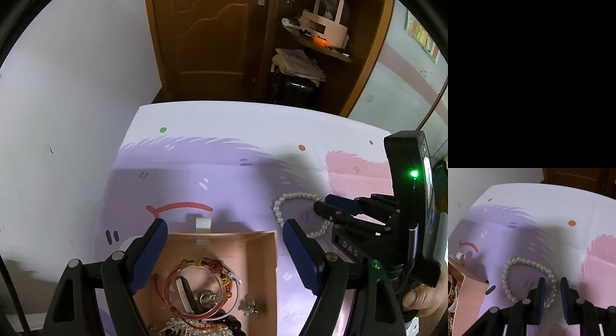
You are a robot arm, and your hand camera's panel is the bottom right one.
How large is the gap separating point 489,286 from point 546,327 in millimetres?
99

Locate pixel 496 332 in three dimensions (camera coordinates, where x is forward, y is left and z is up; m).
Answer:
(0.055, 0.027, -0.052)

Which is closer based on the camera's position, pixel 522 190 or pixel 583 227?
pixel 583 227

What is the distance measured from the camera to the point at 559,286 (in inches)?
4.89

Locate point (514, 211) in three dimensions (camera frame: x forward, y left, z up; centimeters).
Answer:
(20.5, 3.7, 8.1)

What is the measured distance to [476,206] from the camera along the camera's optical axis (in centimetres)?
26.8

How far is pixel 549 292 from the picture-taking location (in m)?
0.123

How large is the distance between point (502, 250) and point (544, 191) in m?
0.158

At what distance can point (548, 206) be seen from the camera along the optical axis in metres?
0.187

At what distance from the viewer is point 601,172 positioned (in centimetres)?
75.3

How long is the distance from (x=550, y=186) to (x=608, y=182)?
115.3 cm

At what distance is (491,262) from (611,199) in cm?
26.6

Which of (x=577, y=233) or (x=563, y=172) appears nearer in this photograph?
(x=577, y=233)

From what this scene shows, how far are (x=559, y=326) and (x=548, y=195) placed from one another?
0.767ft

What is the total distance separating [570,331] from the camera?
0.096 meters

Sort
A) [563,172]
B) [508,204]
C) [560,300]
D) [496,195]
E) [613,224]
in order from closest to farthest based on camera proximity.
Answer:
1. [560,300]
2. [613,224]
3. [508,204]
4. [496,195]
5. [563,172]

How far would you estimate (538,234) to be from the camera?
16.5 centimetres

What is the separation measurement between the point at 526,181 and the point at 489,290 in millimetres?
1259

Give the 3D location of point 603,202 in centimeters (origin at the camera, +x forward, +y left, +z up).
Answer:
(16.4, -13.9, 10.3)

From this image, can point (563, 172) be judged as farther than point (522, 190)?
Yes

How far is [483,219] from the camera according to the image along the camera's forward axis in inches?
8.75

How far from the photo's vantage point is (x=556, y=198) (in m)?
0.194

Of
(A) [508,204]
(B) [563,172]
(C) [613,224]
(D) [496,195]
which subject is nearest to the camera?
(C) [613,224]
